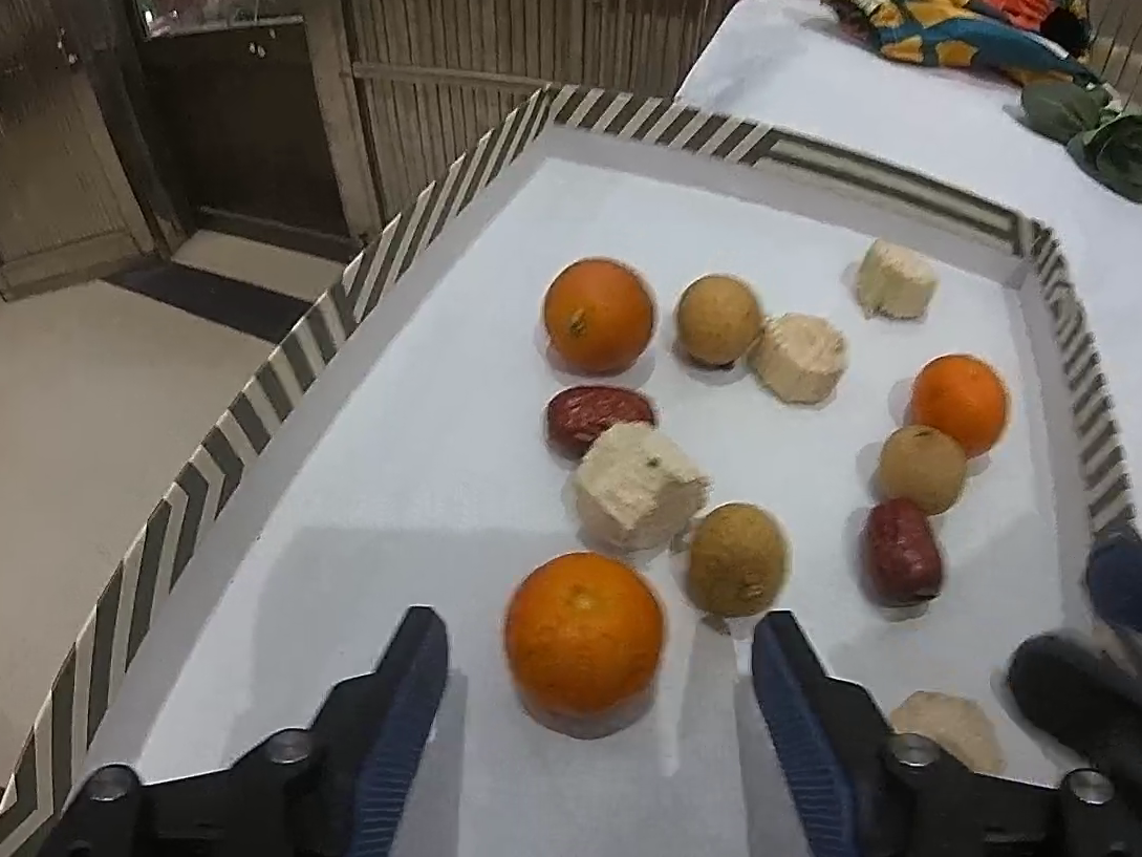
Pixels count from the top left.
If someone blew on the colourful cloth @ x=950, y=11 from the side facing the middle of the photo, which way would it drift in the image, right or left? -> right
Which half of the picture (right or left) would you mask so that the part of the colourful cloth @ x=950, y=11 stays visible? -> left
